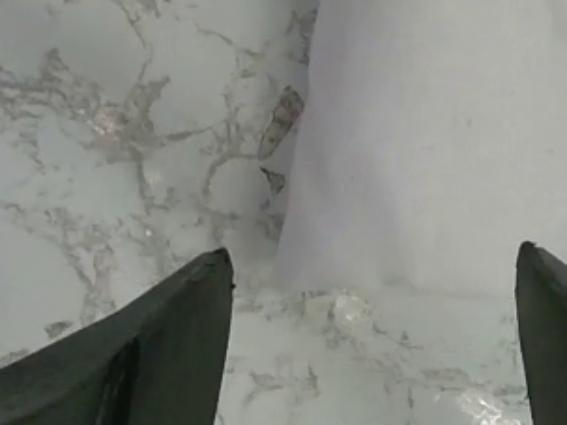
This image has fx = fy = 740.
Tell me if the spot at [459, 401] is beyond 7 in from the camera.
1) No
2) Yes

2

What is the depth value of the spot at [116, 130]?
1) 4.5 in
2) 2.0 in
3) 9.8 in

3

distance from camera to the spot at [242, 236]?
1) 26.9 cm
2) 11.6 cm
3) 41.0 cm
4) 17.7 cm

1

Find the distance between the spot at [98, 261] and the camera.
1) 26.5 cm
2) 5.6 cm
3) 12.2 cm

1

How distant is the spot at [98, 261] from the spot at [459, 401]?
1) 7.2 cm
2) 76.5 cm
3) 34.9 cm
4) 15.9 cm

4

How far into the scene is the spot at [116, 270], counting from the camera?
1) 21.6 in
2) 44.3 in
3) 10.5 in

3

